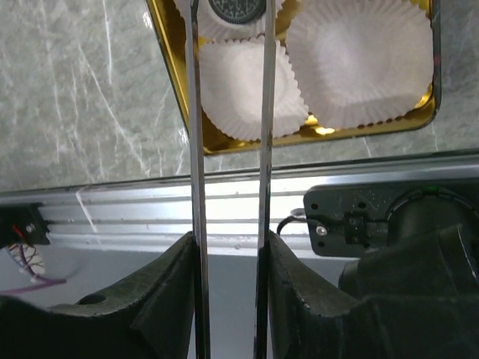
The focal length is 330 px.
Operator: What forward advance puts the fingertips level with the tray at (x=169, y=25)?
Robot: About 166mm, forward only.
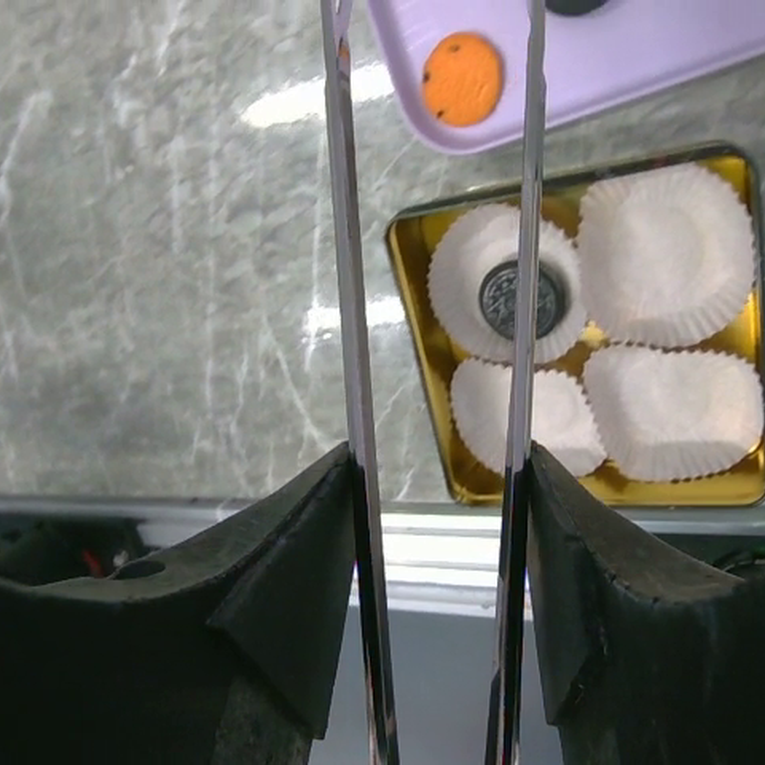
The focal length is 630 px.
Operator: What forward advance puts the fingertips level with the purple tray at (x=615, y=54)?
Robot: About 222mm, forward only.
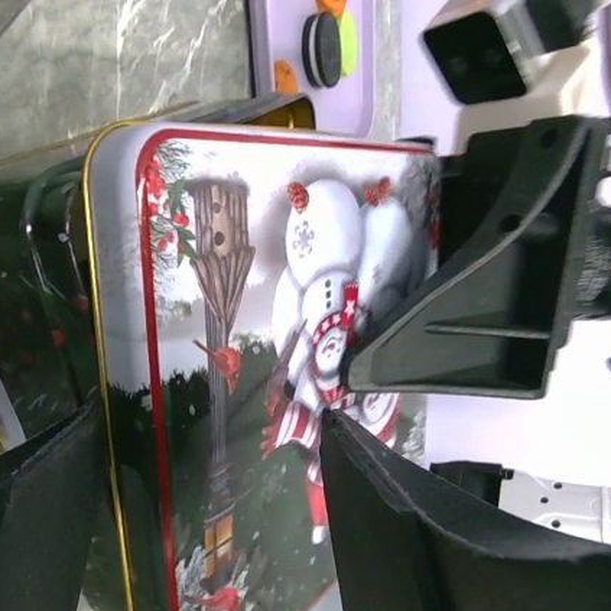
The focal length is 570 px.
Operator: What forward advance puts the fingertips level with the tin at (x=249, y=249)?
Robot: About 35mm, forward only.
